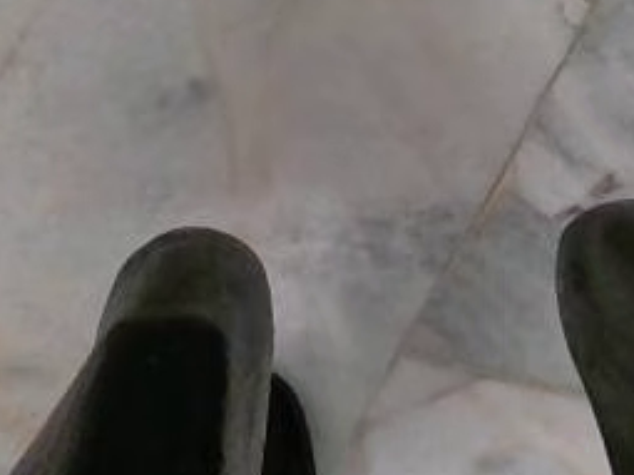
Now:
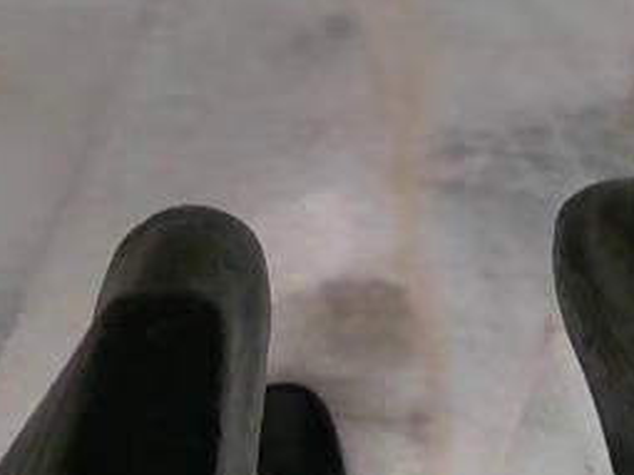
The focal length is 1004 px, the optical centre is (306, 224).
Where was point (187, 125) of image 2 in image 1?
[38, 171]
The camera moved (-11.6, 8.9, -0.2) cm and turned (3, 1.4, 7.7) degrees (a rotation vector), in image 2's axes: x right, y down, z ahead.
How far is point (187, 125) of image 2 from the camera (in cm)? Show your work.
Match in image 1: (38, 171)
Lens distortion: small
Corrected for the turn = (38, 171) rotated by (-3, -1.4, -7.7) degrees = (11, 262)
Shift in x = 11 − 187 = -176 px
Pixels from centre = 11 − 306 = -295 px
Depth = (focal length × move right − pixels from centre × move ahead) ÷ shift = (1004 × (-11.6) − (-295) × (-0.2)) ÷ (-176) = (-11646.4 − 59) ÷ (-176) = -11705.4 ÷ (-176) = 66.5 cm
